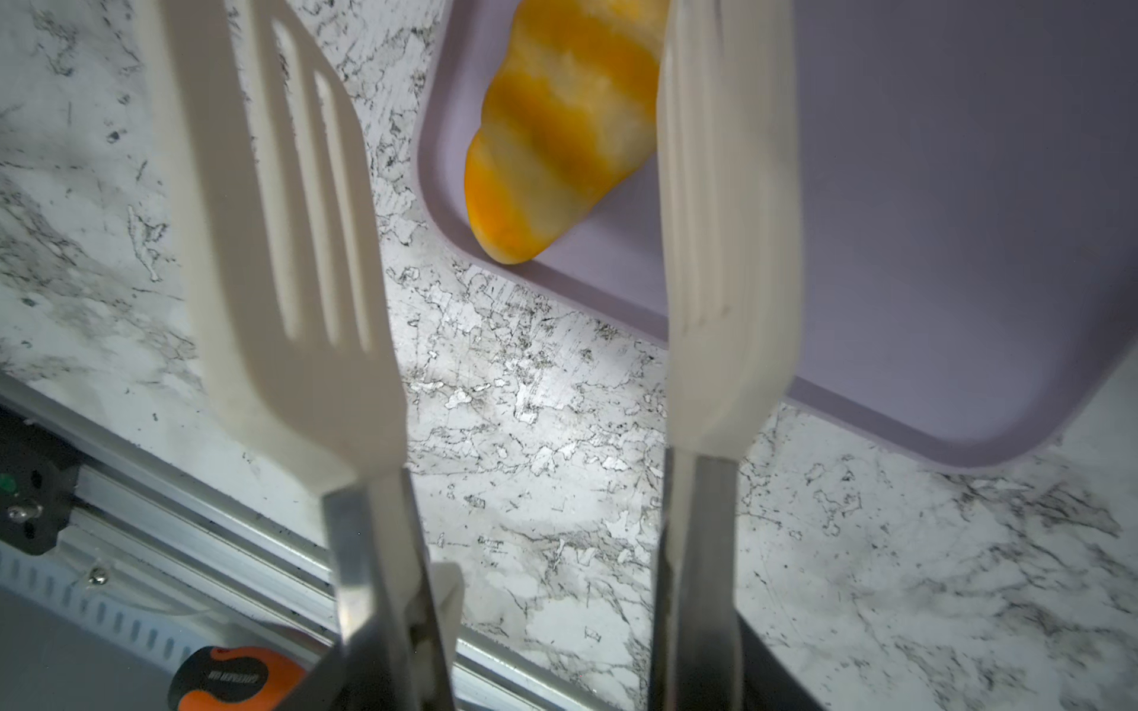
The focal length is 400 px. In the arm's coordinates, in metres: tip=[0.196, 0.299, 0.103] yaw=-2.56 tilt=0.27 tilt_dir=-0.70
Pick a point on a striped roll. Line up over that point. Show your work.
Striped roll: pixel (566, 123)
Going straight down, the gripper lands at: (572, 417)
Offset right in the picture ≈ -0.002 m
Offset up in the picture ≈ 0.106 m
Picture right, in the arm's axes = (cos(yaw), sin(yaw)) = (cos(-2.56), sin(-2.56)) = (-0.836, -0.549)
Picture up, in the arm's axes = (-sin(yaw), cos(yaw)) = (0.549, -0.836)
Move = offset right · picture right + offset up · picture up = -0.002 · (-0.836, -0.549) + 0.106 · (0.549, -0.836) = (0.060, -0.088) m
New position = tip + move = (0.196, 0.299) + (0.060, -0.088) = (0.256, 0.211) m
Distance to move = √(0.060² + (-0.088)²) = 0.107 m
Already lined up (within 0.02 m)? 0.107 ≥ 0.02, so no
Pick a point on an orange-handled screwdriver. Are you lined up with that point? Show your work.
Orange-handled screwdriver: pixel (233, 677)
Going straight down, the gripper lands at: (572, 417)
Offset right in the picture ≈ -0.176 m
Offset up in the picture ≈ -0.138 m
Picture right, in the arm's axes = (cos(yaw), sin(yaw)) = (cos(-2.56), sin(-2.56)) = (-0.836, -0.549)
Picture up, in the arm's axes = (-sin(yaw), cos(yaw)) = (0.549, -0.836)
Move = offset right · picture right + offset up · picture up = -0.176 · (-0.836, -0.549) + (-0.138) · (0.549, -0.836) = (0.071, 0.212) m
New position = tip + move = (0.196, 0.299) + (0.071, 0.212) = (0.267, 0.511) m
Distance to move = √(0.071² + 0.212²) = 0.224 m
Lined up (within 0.02 m)? 0.224 ≥ 0.02, so no
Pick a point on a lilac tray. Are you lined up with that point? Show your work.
Lilac tray: pixel (923, 215)
Going straight down, the gripper lands at: (572, 417)
Offset right in the picture ≈ 0.133 m
Offset up in the picture ≈ 0.085 m
Picture right, in the arm's axes = (cos(yaw), sin(yaw)) = (cos(-2.56), sin(-2.56)) = (-0.836, -0.549)
Picture up, in the arm's axes = (-sin(yaw), cos(yaw)) = (0.549, -0.836)
Move = offset right · picture right + offset up · picture up = 0.133 · (-0.836, -0.549) + 0.085 · (0.549, -0.836) = (-0.065, -0.144) m
New position = tip + move = (0.196, 0.299) + (-0.065, -0.144) = (0.131, 0.155) m
Distance to move = √((-0.065)² + (-0.144)²) = 0.158 m
Lined up (within 0.02 m)? 0.158 ≥ 0.02, so no
